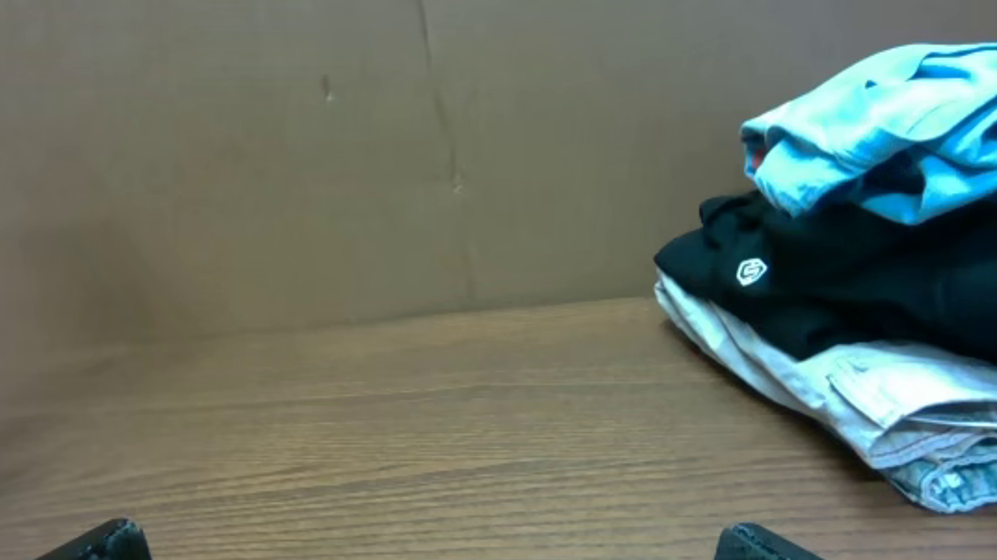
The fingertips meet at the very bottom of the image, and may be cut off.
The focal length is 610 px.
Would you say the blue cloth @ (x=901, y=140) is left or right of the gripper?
Right.

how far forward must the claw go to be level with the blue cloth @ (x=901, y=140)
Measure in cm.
About 23 cm.

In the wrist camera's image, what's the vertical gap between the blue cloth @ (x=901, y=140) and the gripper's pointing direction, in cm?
Up 4 cm.

